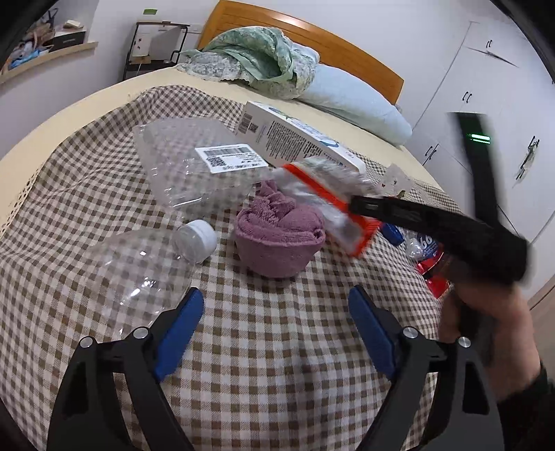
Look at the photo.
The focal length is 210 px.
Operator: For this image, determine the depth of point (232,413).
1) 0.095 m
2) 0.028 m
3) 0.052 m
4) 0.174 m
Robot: 1)
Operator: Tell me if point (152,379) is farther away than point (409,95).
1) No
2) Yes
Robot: 1)
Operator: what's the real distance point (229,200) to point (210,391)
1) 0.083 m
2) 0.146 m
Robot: 2)
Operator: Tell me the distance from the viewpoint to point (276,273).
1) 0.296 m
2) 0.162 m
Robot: 2)
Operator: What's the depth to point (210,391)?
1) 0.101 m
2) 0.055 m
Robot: 1)
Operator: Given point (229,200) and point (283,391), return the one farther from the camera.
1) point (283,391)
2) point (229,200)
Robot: 2)
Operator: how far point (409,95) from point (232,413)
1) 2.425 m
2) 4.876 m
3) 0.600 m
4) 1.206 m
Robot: 1)
